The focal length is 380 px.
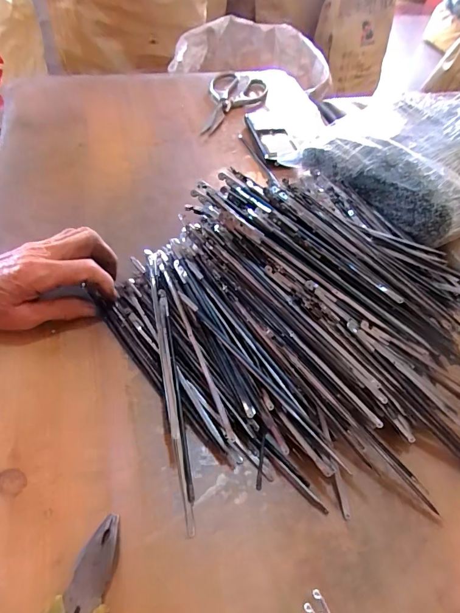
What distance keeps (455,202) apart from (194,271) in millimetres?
295

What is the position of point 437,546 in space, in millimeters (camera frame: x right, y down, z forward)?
(142, 164, 261)

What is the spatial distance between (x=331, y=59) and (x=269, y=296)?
5.794ft

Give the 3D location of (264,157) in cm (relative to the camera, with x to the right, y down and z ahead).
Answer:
(4.6, -20.0, 51.1)

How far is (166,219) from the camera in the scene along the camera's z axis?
0.452 metres

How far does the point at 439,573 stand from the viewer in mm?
251

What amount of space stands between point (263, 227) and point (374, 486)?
21.9cm

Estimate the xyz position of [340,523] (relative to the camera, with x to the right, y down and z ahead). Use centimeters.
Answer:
(7.6, 15.0, 26.5)

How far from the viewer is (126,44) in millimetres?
890

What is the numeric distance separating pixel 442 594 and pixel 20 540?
0.893 feet

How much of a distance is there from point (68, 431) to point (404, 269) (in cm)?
30.2

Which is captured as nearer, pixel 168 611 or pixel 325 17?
pixel 168 611

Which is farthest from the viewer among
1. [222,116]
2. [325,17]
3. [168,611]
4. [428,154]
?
[325,17]

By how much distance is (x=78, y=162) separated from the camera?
50.7 centimetres

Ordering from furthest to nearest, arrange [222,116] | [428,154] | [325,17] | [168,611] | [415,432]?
1. [325,17]
2. [222,116]
3. [428,154]
4. [415,432]
5. [168,611]

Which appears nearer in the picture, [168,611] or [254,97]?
[168,611]

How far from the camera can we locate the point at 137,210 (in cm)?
46.7

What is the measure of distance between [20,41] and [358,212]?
2.987 feet

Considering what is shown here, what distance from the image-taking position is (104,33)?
0.880m

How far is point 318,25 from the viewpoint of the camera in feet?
5.746

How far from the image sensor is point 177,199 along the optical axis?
0.479 meters

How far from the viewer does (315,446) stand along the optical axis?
0.282m

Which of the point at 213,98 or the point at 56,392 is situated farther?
the point at 213,98
